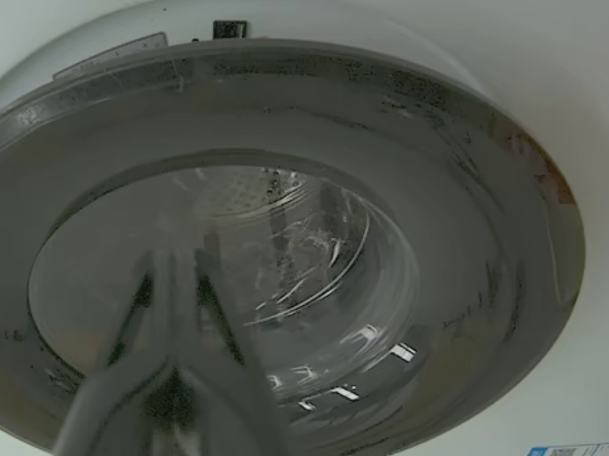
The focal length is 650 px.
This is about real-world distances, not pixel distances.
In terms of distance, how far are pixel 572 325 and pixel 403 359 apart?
6.36 inches

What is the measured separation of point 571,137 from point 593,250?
11.7 cm

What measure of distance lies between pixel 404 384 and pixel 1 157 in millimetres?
394

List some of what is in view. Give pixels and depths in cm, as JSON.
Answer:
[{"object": "door", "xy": [447, 199], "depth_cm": 43.0}]

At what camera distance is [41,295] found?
0.50 meters

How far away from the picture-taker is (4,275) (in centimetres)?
43.0

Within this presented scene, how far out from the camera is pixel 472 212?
1.435ft

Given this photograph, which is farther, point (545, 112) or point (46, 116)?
point (545, 112)

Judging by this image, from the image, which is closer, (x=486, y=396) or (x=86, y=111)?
(x=86, y=111)

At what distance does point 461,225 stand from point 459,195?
3.3 cm

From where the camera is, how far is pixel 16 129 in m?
0.33

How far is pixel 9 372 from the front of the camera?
50.0cm

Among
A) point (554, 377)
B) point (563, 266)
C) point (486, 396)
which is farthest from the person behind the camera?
point (554, 377)

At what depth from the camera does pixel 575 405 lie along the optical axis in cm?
70.6

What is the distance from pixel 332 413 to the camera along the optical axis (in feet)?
2.03

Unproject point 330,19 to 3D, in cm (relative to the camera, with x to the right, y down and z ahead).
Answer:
(1.4, -13.0, 41.6)

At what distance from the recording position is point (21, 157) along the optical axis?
343 mm

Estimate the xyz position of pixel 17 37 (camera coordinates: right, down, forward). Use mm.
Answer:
(-178, -120, 380)
